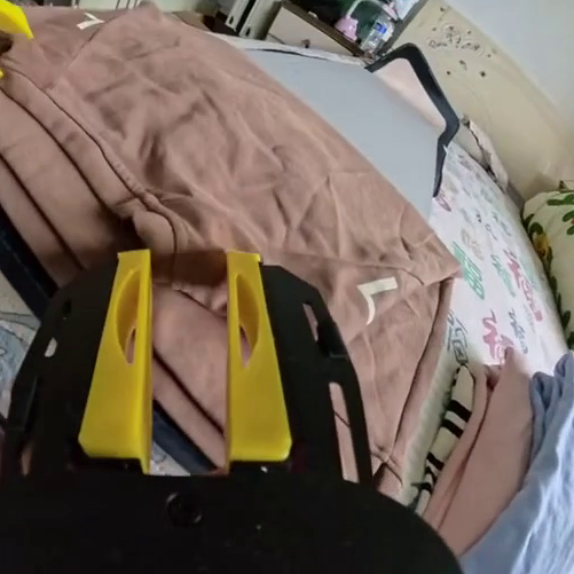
Operator: Can you tell how far pixel (x=460, y=337) is from the camera (cm)? Tell me briefly.
Robot: 44.1 cm from the camera.
Operator: Can you tell how far pixel (x=440, y=367) is from the camera (cm)? Tell me briefly.
Robot: 37.8 cm from the camera.
Operator: Can you tell how far pixel (x=454, y=207) is from the camera (cm)? Tell me briefly.
Robot: 77.2 cm from the camera.
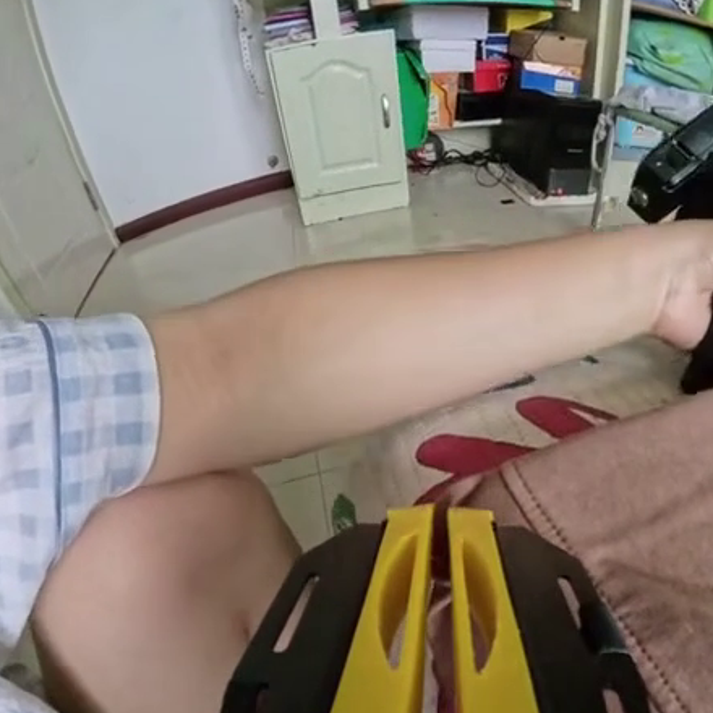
Operator: Can you tell how far pixel (x=114, y=491) is from the camera (cm)? Tell me briefly.
Robot: 19.4 cm from the camera.
Operator: Can you tell how far pixel (x=571, y=203) is from the camera (cm)? Tell me briefly.
Robot: 189.6 cm from the camera.
Operator: Can you tell how far pixel (x=423, y=242) is from the camera (cm)? Tell me briefly.
Robot: 170.9 cm from the camera.
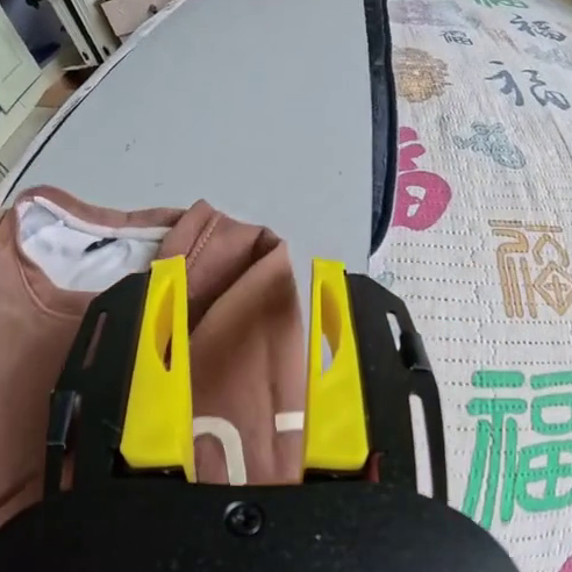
Operator: Can you tell how far pixel (x=444, y=287) is from the camera (cm)? Tell me briefly.
Robot: 23.2 cm from the camera.
Operator: Can you tell how far pixel (x=6, y=131) is from the camera (cm)? Tell me briefly.
Robot: 150.4 cm from the camera.
Operator: Can you tell how far pixel (x=292, y=133) is from the camera (cm)? Tell me briefly.
Robot: 31.8 cm from the camera.
